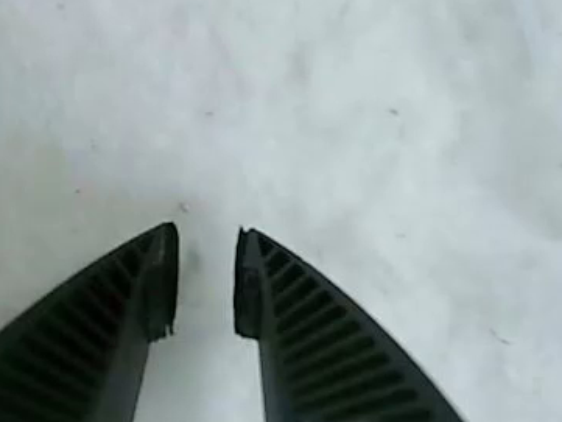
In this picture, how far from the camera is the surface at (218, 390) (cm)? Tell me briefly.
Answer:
Looks like 18.7 cm.
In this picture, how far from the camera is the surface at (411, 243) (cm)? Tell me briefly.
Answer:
Looks like 19.8 cm.
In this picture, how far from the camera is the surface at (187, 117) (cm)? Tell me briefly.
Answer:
Looks like 18.5 cm.
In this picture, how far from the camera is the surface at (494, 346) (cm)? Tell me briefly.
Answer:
Looks like 20.2 cm.
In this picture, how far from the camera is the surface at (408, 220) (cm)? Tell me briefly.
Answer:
Looks like 19.8 cm.
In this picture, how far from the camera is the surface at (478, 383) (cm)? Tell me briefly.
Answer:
Looks like 20.1 cm.
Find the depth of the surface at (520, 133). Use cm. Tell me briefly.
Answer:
20.5 cm from the camera.
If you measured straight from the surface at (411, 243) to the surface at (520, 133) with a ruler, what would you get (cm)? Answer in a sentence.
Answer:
It comes to 4.4 cm.
